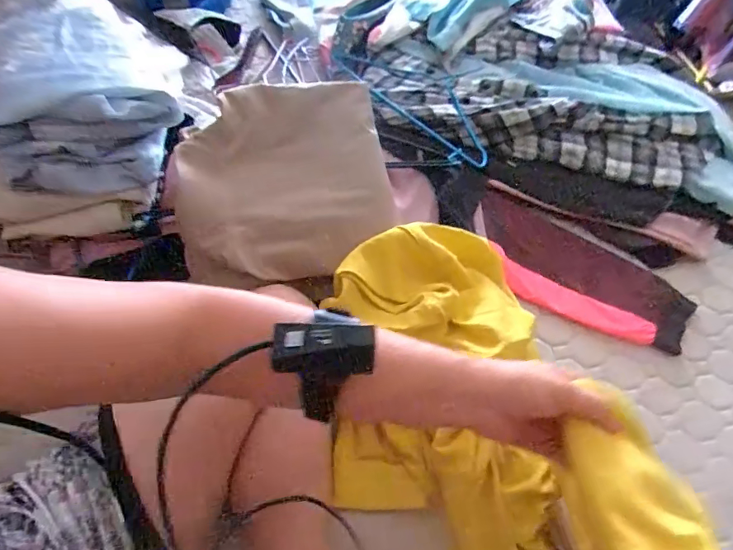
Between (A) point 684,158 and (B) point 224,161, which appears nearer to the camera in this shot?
(B) point 224,161

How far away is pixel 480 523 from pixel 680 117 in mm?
744

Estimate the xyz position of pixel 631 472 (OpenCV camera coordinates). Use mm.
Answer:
(184, 138, 339)

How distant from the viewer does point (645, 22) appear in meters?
2.185

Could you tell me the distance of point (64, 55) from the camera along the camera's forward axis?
57.7 cm

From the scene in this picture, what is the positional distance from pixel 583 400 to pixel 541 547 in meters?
0.224

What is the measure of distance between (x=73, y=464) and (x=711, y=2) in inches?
87.25

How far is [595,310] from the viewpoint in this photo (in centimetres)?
67.9

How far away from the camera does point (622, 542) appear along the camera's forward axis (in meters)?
0.308

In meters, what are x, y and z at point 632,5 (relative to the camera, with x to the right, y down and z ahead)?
(1.170, -1.185, 2.162)

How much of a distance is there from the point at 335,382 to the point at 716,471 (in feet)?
1.656

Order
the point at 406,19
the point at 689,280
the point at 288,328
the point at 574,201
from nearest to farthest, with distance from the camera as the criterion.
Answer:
the point at 288,328
the point at 689,280
the point at 574,201
the point at 406,19

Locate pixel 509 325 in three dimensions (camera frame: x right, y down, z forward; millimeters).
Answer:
(169, 60, 574)

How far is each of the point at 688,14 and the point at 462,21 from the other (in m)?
1.351

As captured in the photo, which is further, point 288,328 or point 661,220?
point 661,220

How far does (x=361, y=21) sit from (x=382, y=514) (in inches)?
33.96

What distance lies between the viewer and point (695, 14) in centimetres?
174.4

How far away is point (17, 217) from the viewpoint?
1.895 feet

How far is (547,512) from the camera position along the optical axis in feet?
1.625

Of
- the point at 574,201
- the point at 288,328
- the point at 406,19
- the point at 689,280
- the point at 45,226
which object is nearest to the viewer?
the point at 288,328

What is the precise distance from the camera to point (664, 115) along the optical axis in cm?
83.3

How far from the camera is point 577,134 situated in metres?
0.816

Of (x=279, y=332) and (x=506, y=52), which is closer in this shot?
(x=279, y=332)
